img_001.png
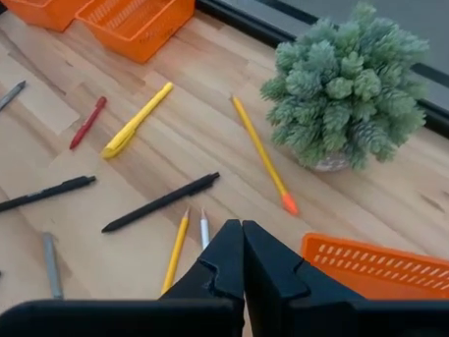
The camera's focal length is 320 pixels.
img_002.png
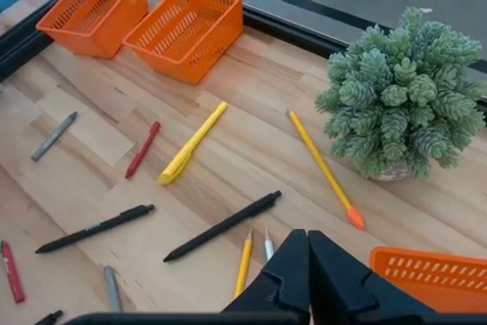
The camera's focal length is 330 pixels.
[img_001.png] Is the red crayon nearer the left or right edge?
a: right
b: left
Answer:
b
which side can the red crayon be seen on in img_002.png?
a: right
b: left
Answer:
b
